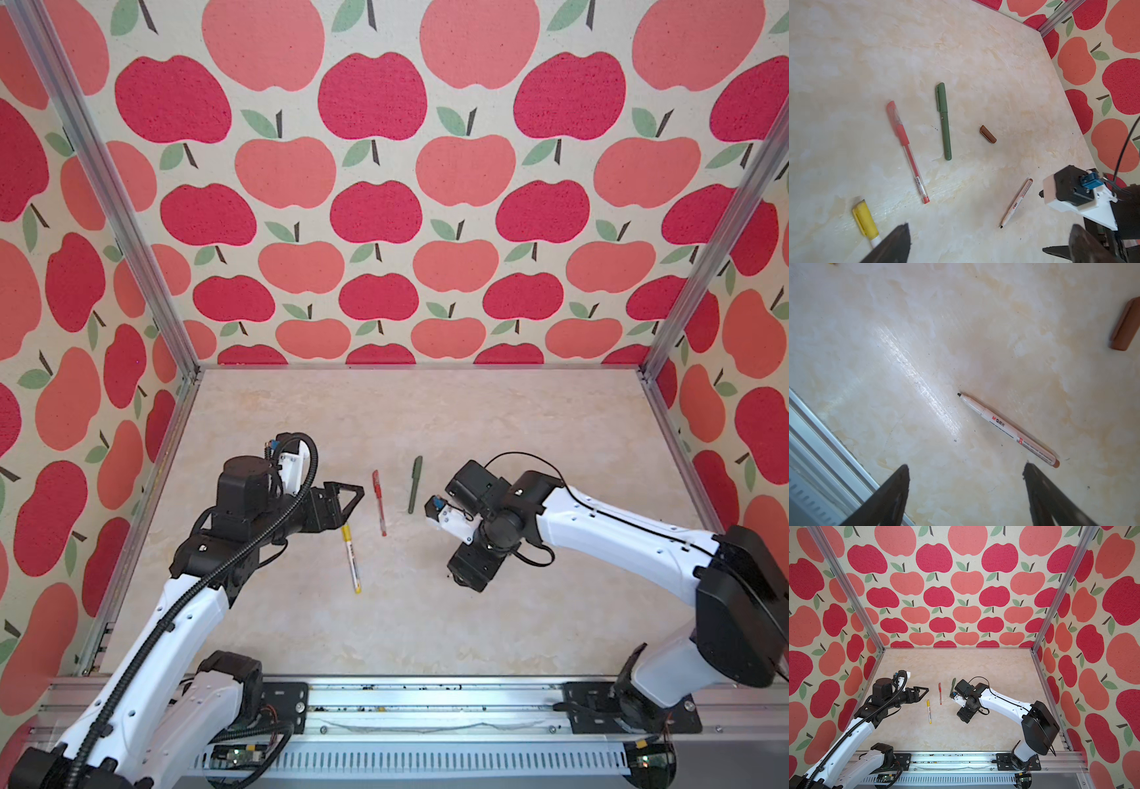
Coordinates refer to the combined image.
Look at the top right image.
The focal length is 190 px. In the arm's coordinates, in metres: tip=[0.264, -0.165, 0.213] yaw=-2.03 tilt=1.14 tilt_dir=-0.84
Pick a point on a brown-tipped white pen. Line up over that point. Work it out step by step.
Brown-tipped white pen: at (1017, 202)
Where the gripper would land: (883, 240)
Error right in the picture ≈ 0.224 m
Error up in the picture ≈ 0.062 m
Picture right, in the arm's axes = (cos(yaw), sin(yaw)) = (cos(-2.03), sin(-2.03)) = (-0.443, -0.896)
Picture up, in the arm's axes = (-sin(yaw), cos(yaw)) = (0.896, -0.443)
Move = error right × picture right + error up × picture up = 0.224 × (-0.443, -0.896) + 0.062 × (0.896, -0.443) = (-0.044, -0.228) m
New position = tip + move = (0.264, -0.165) + (-0.044, -0.228) = (0.220, -0.393) m
Length of the move = √((-0.044)² + (-0.228)²) = 0.232 m
Lined up to begin with (within 0.02 m)? 0.232 ≥ 0.02, so no
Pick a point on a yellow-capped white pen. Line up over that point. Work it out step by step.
Yellow-capped white pen: at (865, 223)
Where the gripper would land: (883, 240)
Error right in the picture ≈ -0.025 m
Error up in the picture ≈ 0.015 m
Picture right, in the arm's axes = (cos(yaw), sin(yaw)) = (cos(-2.03), sin(-2.03)) = (-0.443, -0.896)
Picture up, in the arm's axes = (-sin(yaw), cos(yaw)) = (0.896, -0.443)
Move = error right × picture right + error up × picture up = -0.025 × (-0.443, -0.896) + 0.015 × (0.896, -0.443) = (0.025, 0.016) m
New position = tip + move = (0.264, -0.165) + (0.025, 0.016) = (0.289, -0.149) m
Length of the move = √(0.025² + 0.016²) = 0.030 m
Lined up to begin with (within 0.02 m)? 0.030 ≥ 0.02, so no
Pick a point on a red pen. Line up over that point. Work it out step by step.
Red pen: at (907, 149)
Where the gripper would land: (883, 240)
Error right in the picture ≈ 0.004 m
Error up in the picture ≈ 0.110 m
Picture right, in the arm's axes = (cos(yaw), sin(yaw)) = (cos(-2.03), sin(-2.03)) = (-0.443, -0.896)
Picture up, in the arm's axes = (-sin(yaw), cos(yaw)) = (0.896, -0.443)
Move = error right × picture right + error up × picture up = 0.004 × (-0.443, -0.896) + 0.110 × (0.896, -0.443) = (0.097, -0.052) m
New position = tip + move = (0.264, -0.165) + (0.097, -0.052) = (0.361, -0.217) m
Length of the move = √(0.097² + (-0.052)²) = 0.110 m
Lined up to begin with (within 0.02 m)? 0.110 ≥ 0.02, so no
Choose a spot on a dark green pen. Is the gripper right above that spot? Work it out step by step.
Dark green pen: at (943, 120)
Where the gripper would land: (883, 240)
Error right in the picture ≈ 0.052 m
Error up in the picture ≈ 0.173 m
Picture right, in the arm's axes = (cos(yaw), sin(yaw)) = (cos(-2.03), sin(-2.03)) = (-0.443, -0.896)
Picture up, in the arm's axes = (-sin(yaw), cos(yaw)) = (0.896, -0.443)
Move = error right × picture right + error up × picture up = 0.052 × (-0.443, -0.896) + 0.173 × (0.896, -0.443) = (0.132, -0.123) m
New position = tip + move = (0.264, -0.165) + (0.132, -0.123) = (0.396, -0.288) m
Length of the move = √(0.132² + (-0.123)²) = 0.180 m
Lined up (within 0.02 m)? 0.180 ≥ 0.02, so no
